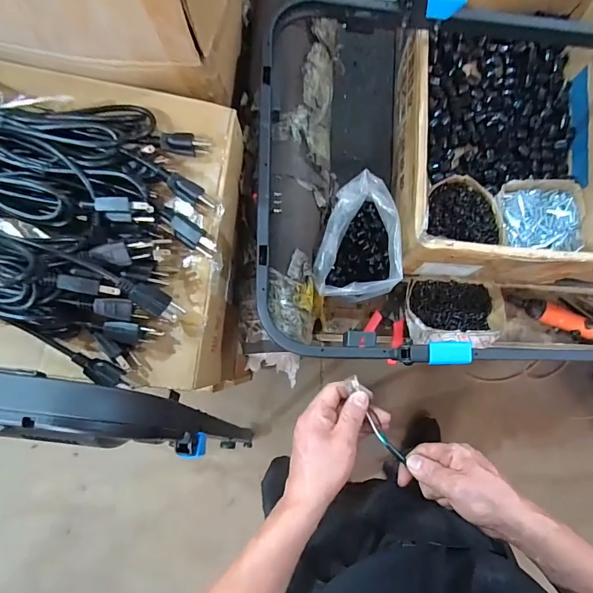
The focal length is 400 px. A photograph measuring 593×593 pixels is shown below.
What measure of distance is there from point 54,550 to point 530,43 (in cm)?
192.3

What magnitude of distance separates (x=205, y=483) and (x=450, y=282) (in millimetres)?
1087

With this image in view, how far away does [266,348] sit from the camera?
0.55 m

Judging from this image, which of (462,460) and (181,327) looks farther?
(181,327)

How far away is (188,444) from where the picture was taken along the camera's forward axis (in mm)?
514

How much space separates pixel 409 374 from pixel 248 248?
0.93 metres

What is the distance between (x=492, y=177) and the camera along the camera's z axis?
0.74m

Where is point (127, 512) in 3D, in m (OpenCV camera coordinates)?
(-0.557, 0.736, 1.383)

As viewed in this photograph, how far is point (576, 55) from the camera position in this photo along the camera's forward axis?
30.08 inches

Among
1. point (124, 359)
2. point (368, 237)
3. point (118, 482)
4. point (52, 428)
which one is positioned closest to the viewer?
point (52, 428)

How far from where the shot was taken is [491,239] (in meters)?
0.68

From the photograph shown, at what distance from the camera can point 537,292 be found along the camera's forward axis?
78.6cm

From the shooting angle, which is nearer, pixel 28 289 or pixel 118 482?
pixel 28 289

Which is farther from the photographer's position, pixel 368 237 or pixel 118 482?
pixel 118 482

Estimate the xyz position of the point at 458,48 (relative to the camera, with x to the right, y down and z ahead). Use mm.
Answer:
(315, -466, 782)

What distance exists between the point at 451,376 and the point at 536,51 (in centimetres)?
93.6

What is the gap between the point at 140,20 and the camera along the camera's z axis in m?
0.45

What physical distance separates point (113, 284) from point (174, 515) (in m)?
1.20

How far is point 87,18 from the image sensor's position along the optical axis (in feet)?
1.50

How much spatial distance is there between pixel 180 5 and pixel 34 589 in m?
1.70

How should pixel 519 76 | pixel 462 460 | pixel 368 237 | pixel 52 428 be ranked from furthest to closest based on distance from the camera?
pixel 519 76, pixel 368 237, pixel 462 460, pixel 52 428

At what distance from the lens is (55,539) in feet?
4.52

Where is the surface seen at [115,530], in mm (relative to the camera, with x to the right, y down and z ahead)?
(-597, 799, 1385)
